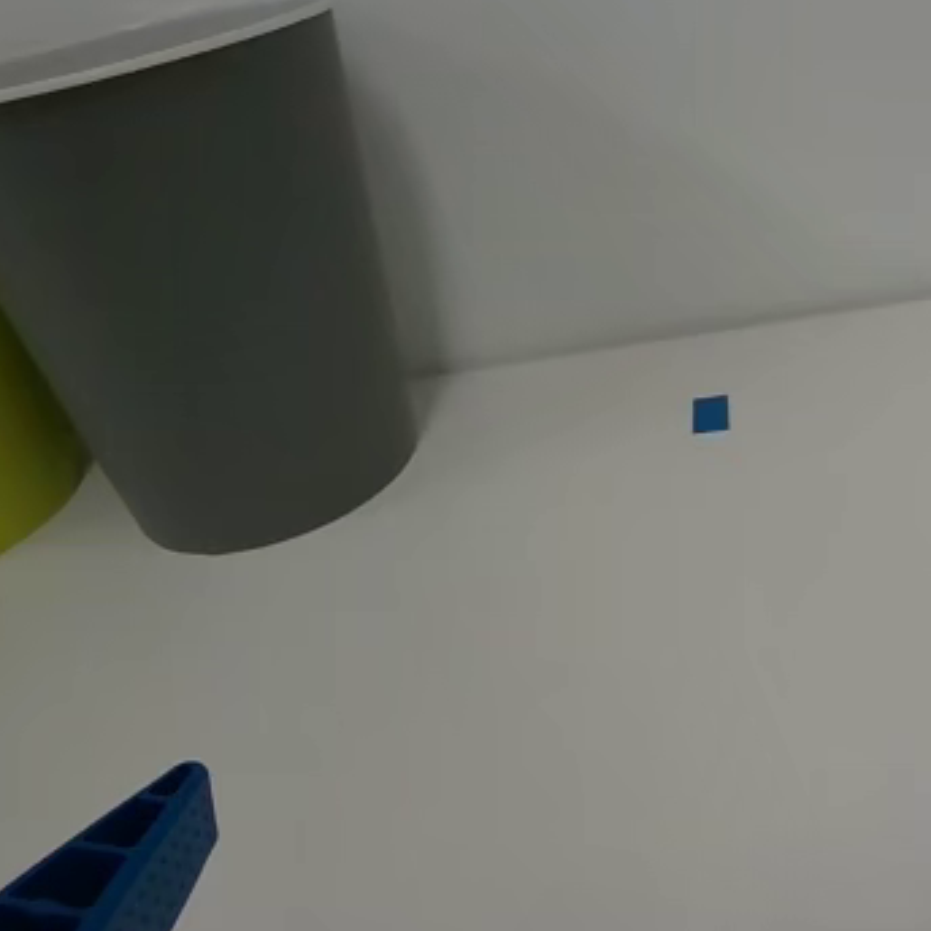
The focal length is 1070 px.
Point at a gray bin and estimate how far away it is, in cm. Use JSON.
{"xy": [207, 285], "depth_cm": 45.1}
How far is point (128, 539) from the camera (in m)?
0.559
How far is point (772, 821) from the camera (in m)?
0.328
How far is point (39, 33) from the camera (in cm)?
57.3
